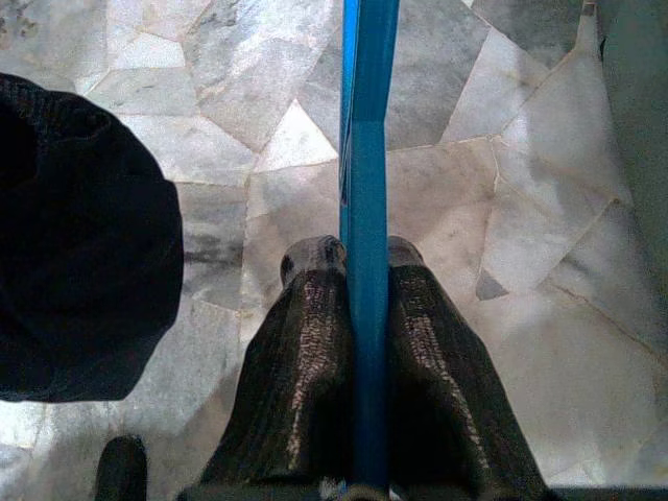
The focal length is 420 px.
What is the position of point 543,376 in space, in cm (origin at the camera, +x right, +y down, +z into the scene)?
(32.6, 20.4, 66.1)

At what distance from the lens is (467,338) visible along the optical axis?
0.207 feet

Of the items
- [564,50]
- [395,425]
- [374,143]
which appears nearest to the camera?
[395,425]

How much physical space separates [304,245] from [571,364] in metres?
0.717

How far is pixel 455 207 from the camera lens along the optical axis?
0.762m

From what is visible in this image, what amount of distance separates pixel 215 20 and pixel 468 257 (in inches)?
29.84

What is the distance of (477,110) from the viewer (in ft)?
2.732

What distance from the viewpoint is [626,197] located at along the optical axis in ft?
2.504

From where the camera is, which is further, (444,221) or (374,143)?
(444,221)

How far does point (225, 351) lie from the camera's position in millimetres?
679

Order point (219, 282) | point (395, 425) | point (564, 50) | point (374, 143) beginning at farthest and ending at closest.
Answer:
1. point (564, 50)
2. point (219, 282)
3. point (374, 143)
4. point (395, 425)

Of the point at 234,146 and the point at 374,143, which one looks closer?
the point at 374,143

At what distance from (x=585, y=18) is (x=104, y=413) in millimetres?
1198

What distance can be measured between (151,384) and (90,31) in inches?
31.61

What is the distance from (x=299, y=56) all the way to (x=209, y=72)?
0.193m

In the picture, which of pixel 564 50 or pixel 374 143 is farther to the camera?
pixel 564 50

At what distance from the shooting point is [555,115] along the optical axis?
825mm

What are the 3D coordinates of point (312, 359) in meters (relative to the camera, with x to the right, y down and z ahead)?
(-0.003, 0.016, 0.058)

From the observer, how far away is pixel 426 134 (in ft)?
2.675

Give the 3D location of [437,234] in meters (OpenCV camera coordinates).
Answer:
(0.180, -0.021, 0.744)

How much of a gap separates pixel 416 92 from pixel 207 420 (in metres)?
0.711

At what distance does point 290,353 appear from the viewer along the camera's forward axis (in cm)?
6.0

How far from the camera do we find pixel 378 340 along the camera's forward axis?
2.58 inches
